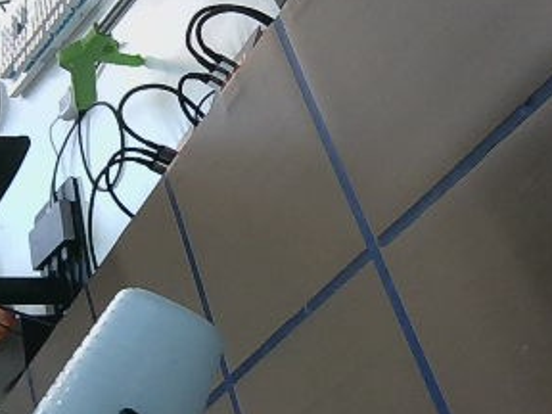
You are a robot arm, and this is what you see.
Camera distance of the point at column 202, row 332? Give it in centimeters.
approx. 45.3 centimeters
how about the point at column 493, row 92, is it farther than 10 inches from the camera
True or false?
true
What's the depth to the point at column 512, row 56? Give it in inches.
approx. 22.5 inches
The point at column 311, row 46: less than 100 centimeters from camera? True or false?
true
